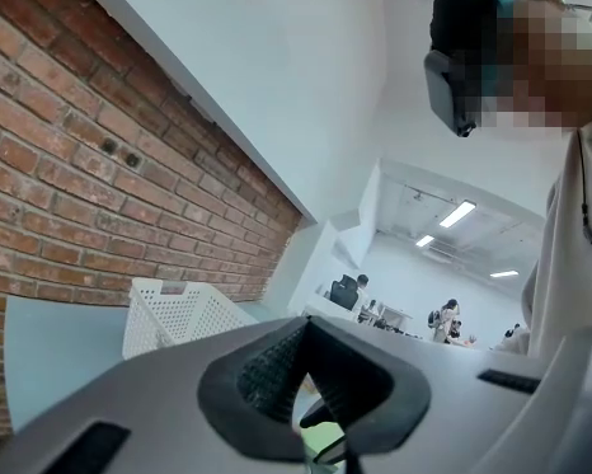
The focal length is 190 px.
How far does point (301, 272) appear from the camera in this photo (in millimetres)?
1356

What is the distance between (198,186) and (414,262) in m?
5.817

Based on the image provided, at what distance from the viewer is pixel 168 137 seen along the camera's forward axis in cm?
46.8

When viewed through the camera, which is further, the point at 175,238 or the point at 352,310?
the point at 352,310

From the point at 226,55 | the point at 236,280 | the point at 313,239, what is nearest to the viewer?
the point at 226,55

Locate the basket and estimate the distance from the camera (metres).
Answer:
(174,311), 0.497 metres

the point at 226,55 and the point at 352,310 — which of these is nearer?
the point at 226,55

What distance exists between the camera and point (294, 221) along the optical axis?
1391mm

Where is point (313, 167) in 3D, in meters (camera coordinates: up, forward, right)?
(0.387, 1.001, 0.093)

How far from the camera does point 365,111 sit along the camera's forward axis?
4.392 feet

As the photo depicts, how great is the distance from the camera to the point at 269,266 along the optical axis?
4.375ft

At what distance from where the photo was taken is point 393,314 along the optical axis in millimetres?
4787

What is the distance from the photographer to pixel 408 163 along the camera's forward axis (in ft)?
4.331

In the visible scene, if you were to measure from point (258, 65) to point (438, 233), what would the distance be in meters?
5.344

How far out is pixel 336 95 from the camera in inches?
34.90

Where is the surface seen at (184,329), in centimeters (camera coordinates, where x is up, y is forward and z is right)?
(-30.4, 54.7, -36.2)

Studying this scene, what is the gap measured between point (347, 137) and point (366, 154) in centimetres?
26.3

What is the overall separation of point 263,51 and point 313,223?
1.124m
